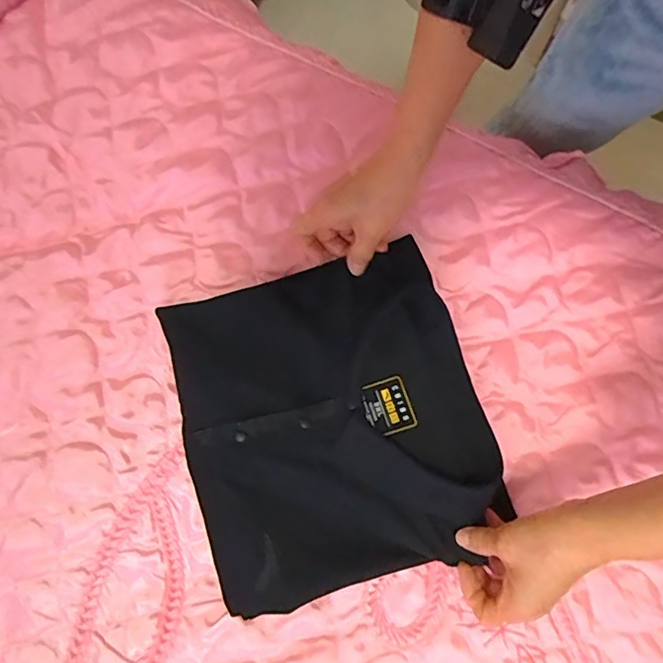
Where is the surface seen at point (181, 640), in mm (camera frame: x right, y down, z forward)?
(-128, 265, 446)

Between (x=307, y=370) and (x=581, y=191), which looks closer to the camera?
(x=307, y=370)

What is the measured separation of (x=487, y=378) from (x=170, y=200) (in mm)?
360

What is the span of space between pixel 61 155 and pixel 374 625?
552 millimetres

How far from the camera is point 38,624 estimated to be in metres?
0.453

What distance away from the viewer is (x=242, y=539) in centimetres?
43.3

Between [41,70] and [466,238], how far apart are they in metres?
0.491

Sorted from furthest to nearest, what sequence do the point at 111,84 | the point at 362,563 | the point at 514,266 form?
1. the point at 111,84
2. the point at 514,266
3. the point at 362,563

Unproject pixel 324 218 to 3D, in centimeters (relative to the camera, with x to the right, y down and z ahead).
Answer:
(-0.6, -9.5, 44.0)

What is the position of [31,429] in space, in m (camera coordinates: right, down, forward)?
(-0.283, 0.092, 0.491)

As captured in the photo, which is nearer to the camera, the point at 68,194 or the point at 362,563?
the point at 362,563

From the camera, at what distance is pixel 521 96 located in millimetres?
644

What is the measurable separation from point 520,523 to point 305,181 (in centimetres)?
36.4

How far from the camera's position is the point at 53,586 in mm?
459

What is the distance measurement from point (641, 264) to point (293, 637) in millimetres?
470

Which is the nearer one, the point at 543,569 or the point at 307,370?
the point at 543,569

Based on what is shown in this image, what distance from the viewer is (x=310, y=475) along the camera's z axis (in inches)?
17.75

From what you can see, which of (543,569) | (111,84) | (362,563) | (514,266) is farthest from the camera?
(111,84)

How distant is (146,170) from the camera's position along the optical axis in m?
0.538

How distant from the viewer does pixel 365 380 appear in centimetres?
46.2

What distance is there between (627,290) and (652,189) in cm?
80.4

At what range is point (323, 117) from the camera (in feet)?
1.765

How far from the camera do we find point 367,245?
17.40 inches
